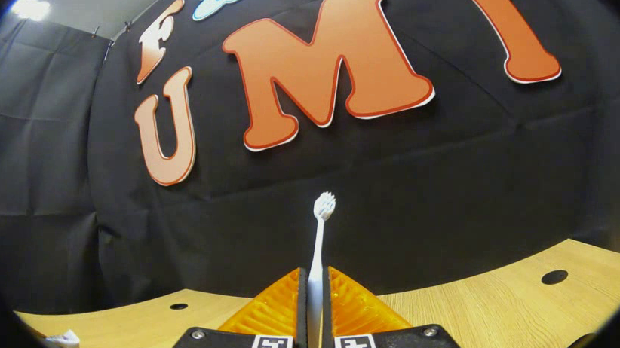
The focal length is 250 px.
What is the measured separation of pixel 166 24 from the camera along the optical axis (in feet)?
1.687

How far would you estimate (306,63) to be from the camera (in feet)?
1.279

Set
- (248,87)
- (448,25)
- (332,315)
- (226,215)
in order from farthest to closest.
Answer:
(226,215) → (248,87) → (448,25) → (332,315)

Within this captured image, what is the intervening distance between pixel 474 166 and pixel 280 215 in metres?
0.365

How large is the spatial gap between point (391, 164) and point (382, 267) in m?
0.219

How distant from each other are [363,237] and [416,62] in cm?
35.6

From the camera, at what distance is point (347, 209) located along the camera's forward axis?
0.417m

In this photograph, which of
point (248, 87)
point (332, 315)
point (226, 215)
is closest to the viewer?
point (332, 315)

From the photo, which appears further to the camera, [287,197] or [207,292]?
[207,292]

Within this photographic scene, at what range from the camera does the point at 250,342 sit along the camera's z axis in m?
0.063

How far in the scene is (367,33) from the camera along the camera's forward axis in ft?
1.134

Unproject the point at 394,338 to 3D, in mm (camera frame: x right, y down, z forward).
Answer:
(30, 66, 62)

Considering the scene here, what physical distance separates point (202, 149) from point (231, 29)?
0.318 meters

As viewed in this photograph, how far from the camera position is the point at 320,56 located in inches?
14.91

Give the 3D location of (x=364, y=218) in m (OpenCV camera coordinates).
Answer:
(0.095, 0.088, 0.409)

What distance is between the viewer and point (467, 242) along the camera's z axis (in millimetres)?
353

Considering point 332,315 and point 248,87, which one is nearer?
point 332,315

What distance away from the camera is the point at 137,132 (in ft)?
1.850

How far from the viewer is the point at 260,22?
0.404 m

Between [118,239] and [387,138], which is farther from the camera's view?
[118,239]

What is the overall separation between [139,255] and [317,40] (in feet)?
2.372

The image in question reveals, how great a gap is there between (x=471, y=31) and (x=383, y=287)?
57.8 cm

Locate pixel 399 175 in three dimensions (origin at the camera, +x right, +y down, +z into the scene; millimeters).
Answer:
(146, 3, 378)
